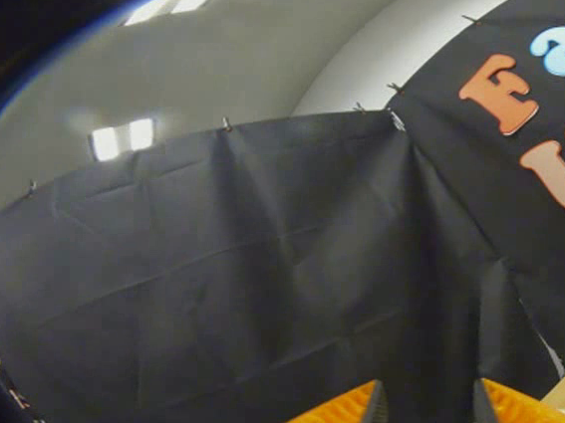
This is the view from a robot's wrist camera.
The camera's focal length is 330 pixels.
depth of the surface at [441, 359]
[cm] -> 70.2 cm
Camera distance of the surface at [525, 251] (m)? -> 0.722 m
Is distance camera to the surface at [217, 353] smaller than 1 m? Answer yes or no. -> Yes
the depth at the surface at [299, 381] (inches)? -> 26.3 in
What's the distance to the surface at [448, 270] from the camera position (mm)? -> 824 mm
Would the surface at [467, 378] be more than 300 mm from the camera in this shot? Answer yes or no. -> Yes
